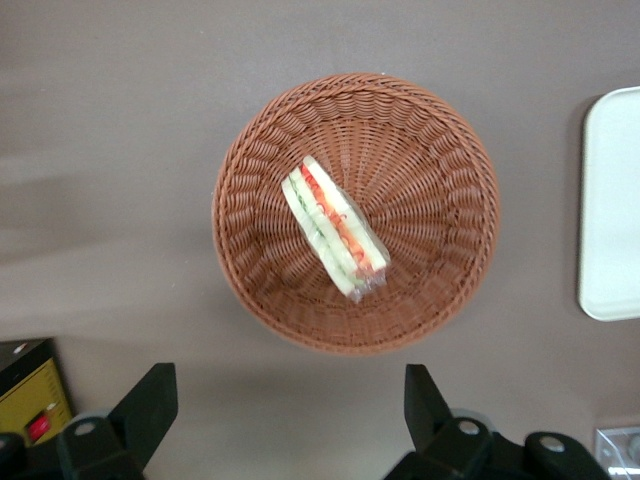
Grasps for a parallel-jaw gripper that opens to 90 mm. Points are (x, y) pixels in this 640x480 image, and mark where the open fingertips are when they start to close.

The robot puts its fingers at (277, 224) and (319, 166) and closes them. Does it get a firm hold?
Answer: No

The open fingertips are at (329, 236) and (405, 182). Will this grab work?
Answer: No

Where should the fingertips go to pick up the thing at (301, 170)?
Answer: [[316, 273], [369, 213]]

